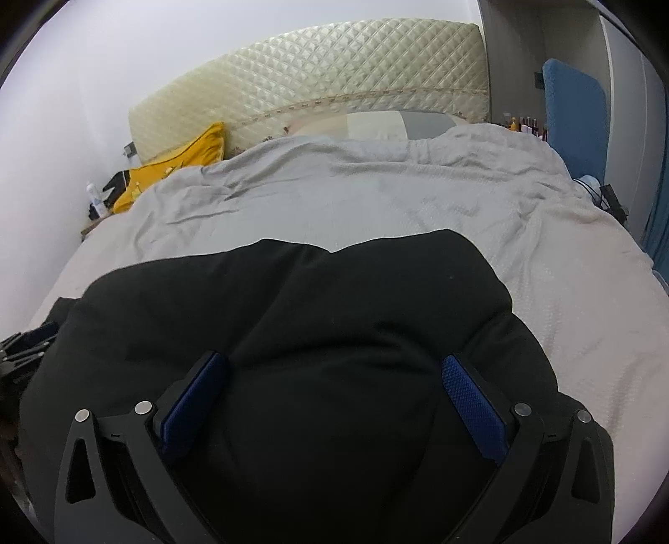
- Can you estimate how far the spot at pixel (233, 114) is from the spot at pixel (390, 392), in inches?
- About 46.8 inches apart.
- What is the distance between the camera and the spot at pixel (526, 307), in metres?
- Maybe 0.214 metres.
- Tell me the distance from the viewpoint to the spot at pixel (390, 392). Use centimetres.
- That's 10.7 centimetres.
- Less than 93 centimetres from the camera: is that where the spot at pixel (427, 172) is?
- yep
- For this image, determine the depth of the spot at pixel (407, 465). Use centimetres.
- Its depth is about 8.4 centimetres.
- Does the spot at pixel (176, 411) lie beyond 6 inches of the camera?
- nope
